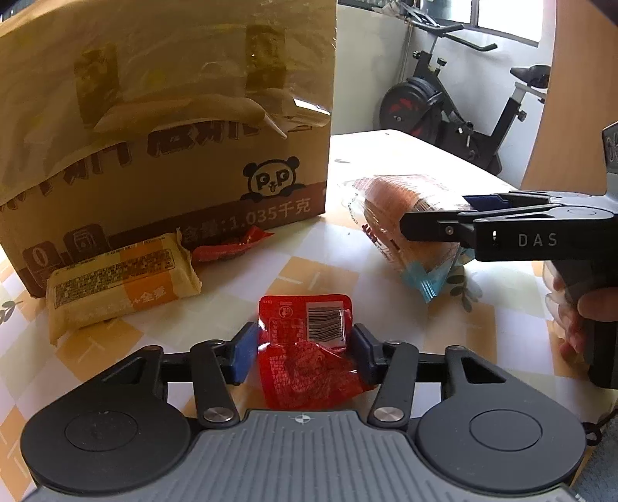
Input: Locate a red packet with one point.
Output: x=309, y=347
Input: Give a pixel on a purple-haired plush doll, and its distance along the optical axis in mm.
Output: not in the image
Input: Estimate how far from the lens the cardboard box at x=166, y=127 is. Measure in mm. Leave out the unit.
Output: 156
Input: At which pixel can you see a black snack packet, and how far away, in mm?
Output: no black snack packet in this image
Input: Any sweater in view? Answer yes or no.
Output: no
